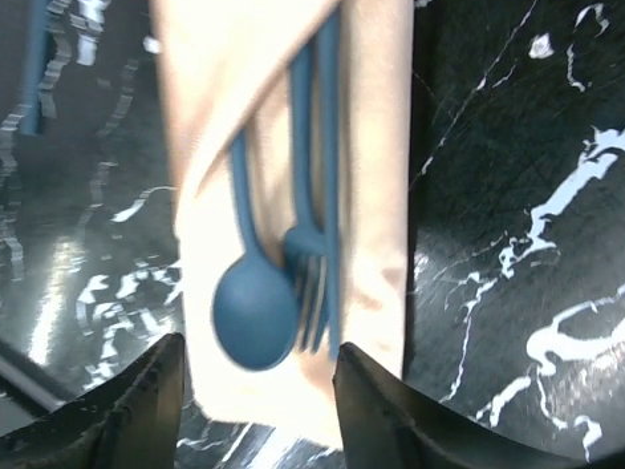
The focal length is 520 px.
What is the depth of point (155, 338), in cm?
26.1
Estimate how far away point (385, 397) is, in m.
0.099
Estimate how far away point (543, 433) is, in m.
0.201
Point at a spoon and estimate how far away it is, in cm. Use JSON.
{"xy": [256, 310], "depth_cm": 20.2}
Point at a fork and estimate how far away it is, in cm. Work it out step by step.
Location: (309, 245)
Edge pixels: (311, 43), (311, 350)
Size in pixels = 350 - 43 = 307 px
Real size ≈ 10.9 cm
Distance from the camera = focal length * real size / size in pixels = 520 * 10.9 / 307 = 18.5 cm
